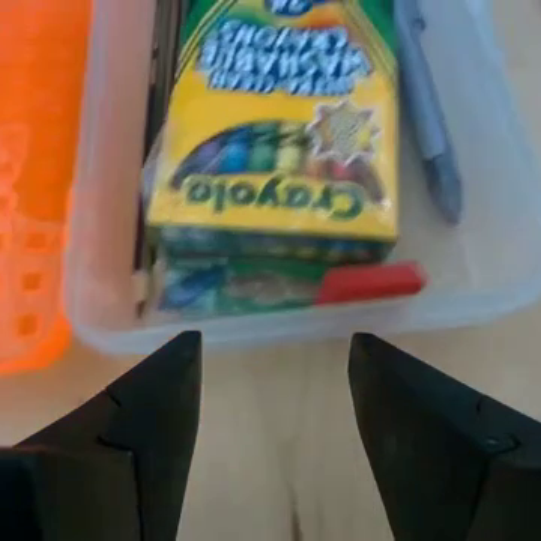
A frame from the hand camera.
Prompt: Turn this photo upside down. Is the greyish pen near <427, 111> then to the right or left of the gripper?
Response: left

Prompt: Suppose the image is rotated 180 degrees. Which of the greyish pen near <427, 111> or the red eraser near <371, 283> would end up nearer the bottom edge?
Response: the greyish pen

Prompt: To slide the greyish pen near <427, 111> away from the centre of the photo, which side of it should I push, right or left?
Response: left

